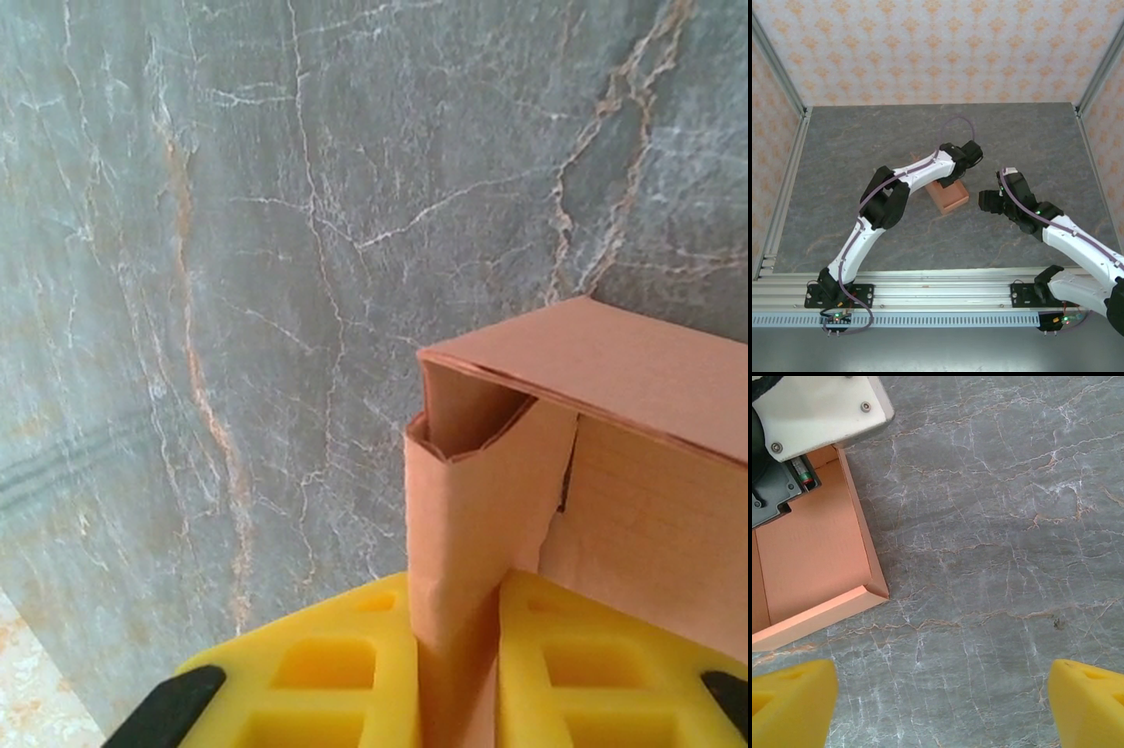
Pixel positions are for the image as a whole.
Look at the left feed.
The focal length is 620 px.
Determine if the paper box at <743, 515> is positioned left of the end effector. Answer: No
